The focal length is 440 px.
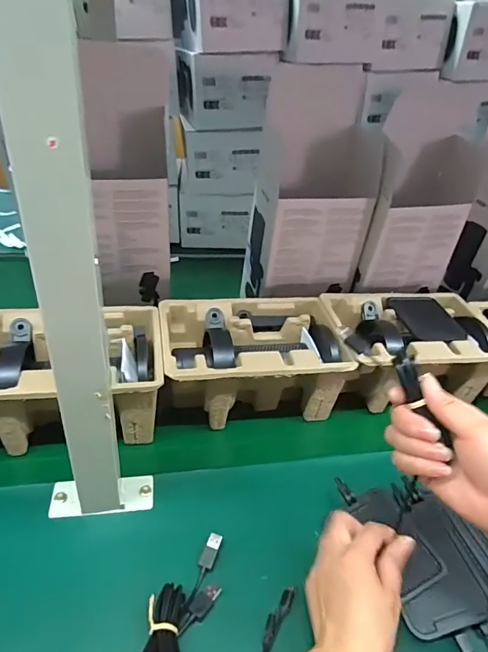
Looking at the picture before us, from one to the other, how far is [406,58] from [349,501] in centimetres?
75.5

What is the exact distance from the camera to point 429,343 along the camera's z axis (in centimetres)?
55.9

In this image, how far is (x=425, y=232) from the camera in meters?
0.64

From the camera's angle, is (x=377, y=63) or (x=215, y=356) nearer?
(x=215, y=356)

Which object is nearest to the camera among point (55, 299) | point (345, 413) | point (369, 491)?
point (55, 299)

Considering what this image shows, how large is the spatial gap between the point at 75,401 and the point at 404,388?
261 mm

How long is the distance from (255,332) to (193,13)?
1.695ft

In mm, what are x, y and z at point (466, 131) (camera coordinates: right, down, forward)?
(432, -377, 851)

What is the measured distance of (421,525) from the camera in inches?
17.36

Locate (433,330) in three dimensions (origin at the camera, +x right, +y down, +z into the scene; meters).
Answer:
(0.254, 0.006, 0.586)

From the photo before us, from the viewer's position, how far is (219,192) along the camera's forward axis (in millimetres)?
836

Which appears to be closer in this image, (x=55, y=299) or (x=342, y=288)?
(x=55, y=299)

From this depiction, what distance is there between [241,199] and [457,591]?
2.243ft

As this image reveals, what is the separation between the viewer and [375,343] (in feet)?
1.78

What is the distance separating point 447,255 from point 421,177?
0.491 feet

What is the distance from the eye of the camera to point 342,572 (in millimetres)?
355

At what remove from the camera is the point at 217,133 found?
78.3cm

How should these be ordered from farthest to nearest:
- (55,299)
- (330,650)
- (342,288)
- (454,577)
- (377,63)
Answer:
1. (377,63)
2. (342,288)
3. (454,577)
4. (330,650)
5. (55,299)

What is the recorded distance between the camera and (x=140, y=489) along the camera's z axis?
1.503 feet

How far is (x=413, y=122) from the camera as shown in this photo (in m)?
0.82

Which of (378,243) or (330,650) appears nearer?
(330,650)

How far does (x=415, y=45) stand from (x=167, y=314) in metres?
0.67

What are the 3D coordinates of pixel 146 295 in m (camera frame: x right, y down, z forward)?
(-0.149, -0.047, 0.673)
